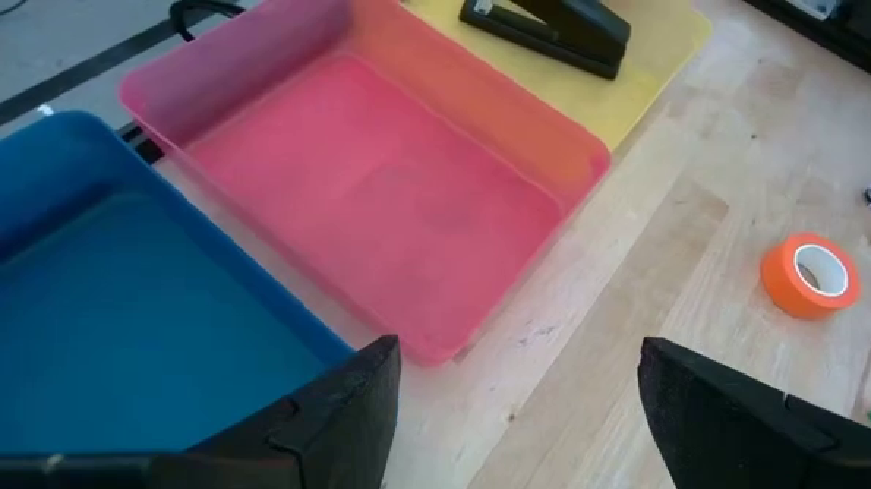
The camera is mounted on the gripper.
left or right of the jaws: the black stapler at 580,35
right
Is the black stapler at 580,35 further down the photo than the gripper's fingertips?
no
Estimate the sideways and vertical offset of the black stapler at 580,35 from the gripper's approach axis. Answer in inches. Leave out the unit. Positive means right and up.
(3.3, 4.2)
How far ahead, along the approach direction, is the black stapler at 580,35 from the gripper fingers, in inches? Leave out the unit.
14.4
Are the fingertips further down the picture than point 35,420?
no
